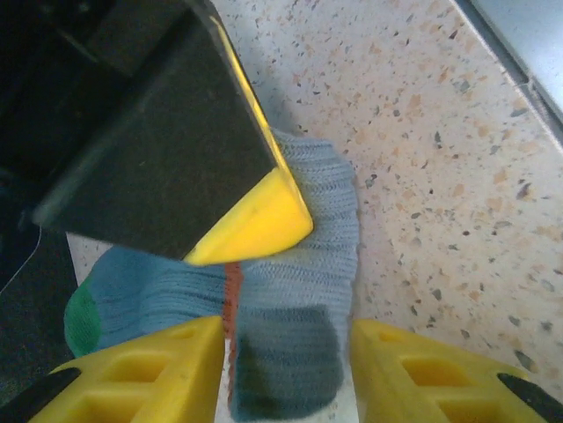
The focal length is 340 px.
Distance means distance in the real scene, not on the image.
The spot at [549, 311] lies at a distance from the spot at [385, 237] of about 4.6 centimeters.
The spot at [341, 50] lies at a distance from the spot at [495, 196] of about 7.6 centimeters.
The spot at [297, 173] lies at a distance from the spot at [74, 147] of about 5.9 centimeters.
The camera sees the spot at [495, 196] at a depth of 9.1 centimeters.
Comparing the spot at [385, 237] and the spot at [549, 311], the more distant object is the spot at [385, 237].
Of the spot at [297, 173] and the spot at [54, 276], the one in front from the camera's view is the spot at [297, 173].
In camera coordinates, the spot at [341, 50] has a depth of 12.8 centimeters.
